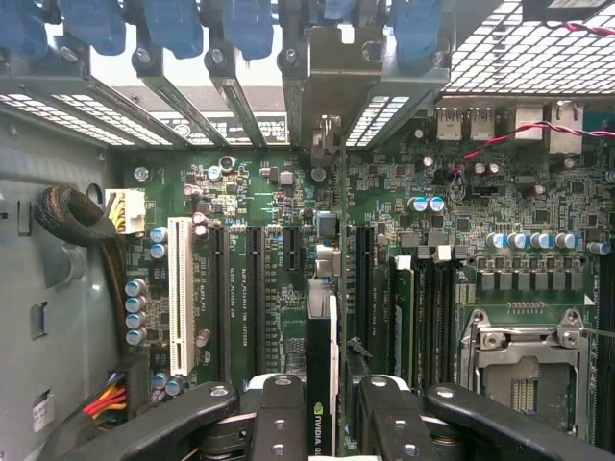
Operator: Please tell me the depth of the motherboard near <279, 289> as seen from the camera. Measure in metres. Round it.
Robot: 0.22 metres from the camera.
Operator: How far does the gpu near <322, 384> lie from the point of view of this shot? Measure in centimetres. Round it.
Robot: 13 centimetres, roughly.
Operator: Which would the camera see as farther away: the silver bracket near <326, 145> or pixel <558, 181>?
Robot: It's pixel <558, 181>.
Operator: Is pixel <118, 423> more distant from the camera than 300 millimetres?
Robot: no
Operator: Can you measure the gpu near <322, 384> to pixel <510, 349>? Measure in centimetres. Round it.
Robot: 14 centimetres or so.
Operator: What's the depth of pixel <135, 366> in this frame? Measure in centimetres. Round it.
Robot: Somewhere near 20 centimetres.
